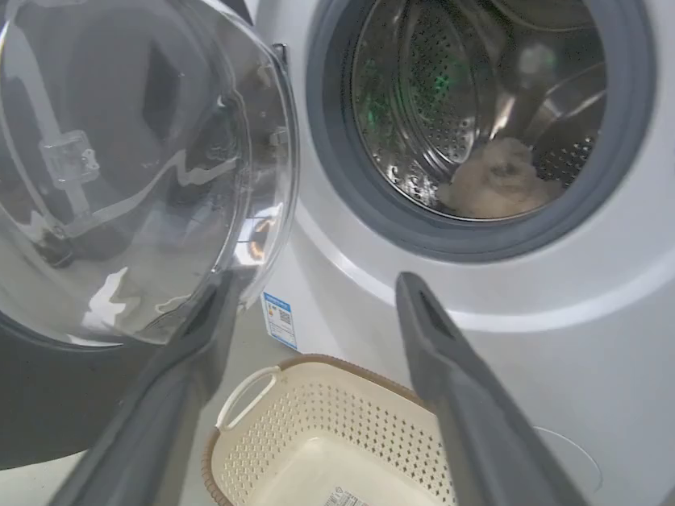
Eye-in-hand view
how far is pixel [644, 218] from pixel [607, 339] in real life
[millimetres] 119 millimeters.
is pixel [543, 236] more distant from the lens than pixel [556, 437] No.
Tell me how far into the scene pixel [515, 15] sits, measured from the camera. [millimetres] 649 millimeters.
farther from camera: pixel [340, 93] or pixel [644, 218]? Pixel [340, 93].
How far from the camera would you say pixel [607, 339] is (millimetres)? 387 millimeters.
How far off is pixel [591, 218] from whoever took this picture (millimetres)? 369 millimeters.
